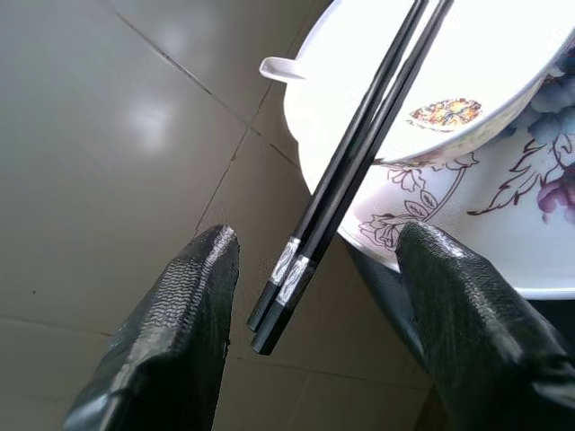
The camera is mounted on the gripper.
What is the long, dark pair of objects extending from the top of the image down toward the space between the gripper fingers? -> It is a pair of black chopsticks with silver bands near their ends.
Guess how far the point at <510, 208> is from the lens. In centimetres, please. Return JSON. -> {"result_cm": 15.9}
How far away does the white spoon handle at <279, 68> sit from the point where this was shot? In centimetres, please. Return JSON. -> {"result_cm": 21.1}
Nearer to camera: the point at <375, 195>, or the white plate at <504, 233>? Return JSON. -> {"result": "white plate at <504, 233>"}
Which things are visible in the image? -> Chopsticks, a bowl, a spoon handle, a floral plate, gripper fingers and a tiled floor.
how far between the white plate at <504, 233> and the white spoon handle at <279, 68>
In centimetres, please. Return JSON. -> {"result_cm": 14.6}
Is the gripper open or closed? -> The gripper is open.
